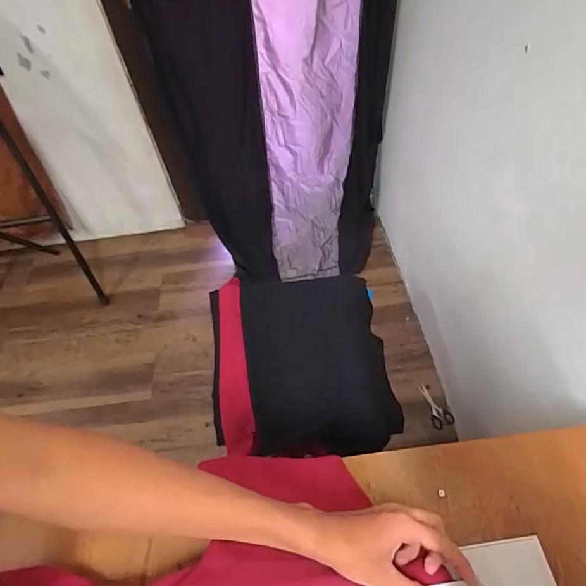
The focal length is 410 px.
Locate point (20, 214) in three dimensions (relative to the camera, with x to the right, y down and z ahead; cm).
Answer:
(-102.3, -29.6, 153.5)

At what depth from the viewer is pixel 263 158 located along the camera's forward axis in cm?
148.1

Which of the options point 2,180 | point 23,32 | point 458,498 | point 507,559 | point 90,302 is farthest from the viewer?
point 90,302

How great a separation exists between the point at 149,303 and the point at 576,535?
1514 millimetres

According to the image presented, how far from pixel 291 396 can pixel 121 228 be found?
4.214ft

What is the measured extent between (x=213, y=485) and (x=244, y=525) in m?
0.046

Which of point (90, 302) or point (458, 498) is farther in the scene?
point (90, 302)

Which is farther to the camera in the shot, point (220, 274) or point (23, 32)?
point (220, 274)

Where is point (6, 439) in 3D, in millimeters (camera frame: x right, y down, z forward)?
(-223, 114, 317)

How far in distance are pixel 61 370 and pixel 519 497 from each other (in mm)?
1585

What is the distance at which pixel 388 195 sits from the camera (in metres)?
1.808

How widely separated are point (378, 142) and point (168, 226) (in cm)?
100.8

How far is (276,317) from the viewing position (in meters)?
1.001

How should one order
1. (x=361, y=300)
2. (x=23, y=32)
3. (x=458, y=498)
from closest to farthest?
(x=458, y=498)
(x=361, y=300)
(x=23, y=32)

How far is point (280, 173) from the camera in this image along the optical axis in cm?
167.3

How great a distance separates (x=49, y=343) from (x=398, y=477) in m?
1.547

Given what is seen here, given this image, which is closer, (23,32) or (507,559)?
(507,559)

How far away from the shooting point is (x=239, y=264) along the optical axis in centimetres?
181.4

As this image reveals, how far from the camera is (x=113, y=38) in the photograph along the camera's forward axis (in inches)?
48.79

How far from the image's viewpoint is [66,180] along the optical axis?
5.346ft

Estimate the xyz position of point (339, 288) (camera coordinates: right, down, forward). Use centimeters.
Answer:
(11.2, -1.0, 98.6)

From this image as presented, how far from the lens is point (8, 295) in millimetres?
1778

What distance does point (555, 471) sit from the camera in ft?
1.728
